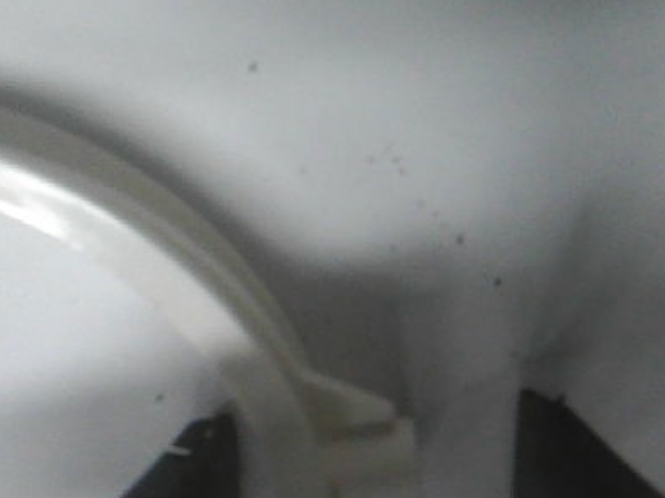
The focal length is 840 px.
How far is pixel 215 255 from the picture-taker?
0.11 m

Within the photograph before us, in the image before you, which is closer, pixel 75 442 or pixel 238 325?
pixel 238 325

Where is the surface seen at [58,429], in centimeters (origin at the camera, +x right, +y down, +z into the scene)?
(-4.0, 2.7, 12.6)

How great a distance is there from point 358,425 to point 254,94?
48mm

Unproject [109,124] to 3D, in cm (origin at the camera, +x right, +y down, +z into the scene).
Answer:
(-3.0, -1.7, 11.4)

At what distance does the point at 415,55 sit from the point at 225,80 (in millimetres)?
26

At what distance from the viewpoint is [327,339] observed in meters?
0.12

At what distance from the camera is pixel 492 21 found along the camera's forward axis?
111 mm

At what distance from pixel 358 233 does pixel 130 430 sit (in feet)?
0.15

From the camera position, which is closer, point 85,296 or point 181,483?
point 181,483

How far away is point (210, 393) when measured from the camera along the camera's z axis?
0.410 ft

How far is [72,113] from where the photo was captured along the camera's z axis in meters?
0.11

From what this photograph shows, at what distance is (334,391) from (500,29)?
54mm

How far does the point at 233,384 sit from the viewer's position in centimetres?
10.9

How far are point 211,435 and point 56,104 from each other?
0.05m

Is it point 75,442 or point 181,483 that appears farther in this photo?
point 75,442

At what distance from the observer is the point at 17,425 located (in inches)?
4.95

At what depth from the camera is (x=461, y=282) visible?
121 mm

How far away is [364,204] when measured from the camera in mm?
118

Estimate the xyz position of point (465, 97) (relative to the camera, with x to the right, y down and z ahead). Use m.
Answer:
(0.018, -0.021, 0.114)

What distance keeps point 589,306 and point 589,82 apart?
0.03 meters
